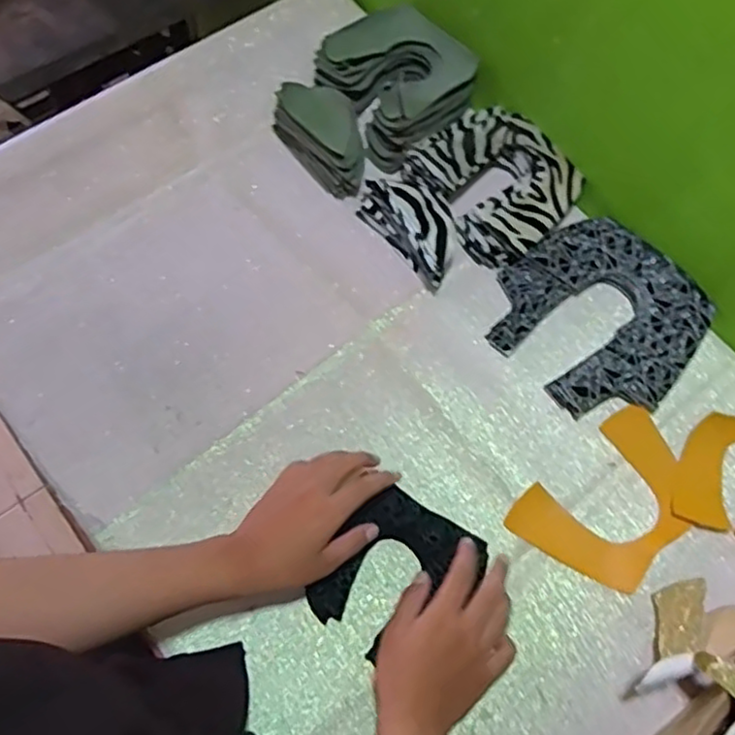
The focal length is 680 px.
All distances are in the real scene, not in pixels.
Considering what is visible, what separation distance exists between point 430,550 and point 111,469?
295 millimetres

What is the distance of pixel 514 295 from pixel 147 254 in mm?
390

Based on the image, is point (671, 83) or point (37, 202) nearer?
point (671, 83)

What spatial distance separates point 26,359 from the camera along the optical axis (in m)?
0.677

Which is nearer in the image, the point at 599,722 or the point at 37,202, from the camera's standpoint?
the point at 599,722

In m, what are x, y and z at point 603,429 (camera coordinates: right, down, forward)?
(0.226, 0.059, 0.648)

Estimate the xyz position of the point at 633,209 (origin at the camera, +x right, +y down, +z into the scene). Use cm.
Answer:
(27.9, -16.5, 71.2)

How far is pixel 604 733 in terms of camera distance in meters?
0.544

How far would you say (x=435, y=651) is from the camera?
50.5 centimetres

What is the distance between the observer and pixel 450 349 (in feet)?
2.249

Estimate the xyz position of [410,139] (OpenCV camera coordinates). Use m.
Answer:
(0.047, -0.248, 0.746)

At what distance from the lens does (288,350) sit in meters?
0.688

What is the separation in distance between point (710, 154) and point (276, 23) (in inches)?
21.47

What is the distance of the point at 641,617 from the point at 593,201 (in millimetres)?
430

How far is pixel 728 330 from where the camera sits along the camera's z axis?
670mm

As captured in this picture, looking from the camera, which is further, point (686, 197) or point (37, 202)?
point (37, 202)

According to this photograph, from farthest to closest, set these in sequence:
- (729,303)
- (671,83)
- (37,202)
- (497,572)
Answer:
(37,202), (729,303), (671,83), (497,572)

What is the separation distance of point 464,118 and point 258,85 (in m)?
0.247

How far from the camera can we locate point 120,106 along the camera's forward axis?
80.0 cm

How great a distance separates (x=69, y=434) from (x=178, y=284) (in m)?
0.189

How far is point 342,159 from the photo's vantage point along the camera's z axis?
70.8 cm

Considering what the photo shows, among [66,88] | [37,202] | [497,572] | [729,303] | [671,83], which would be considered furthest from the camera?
[66,88]

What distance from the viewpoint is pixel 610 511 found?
0.622 m
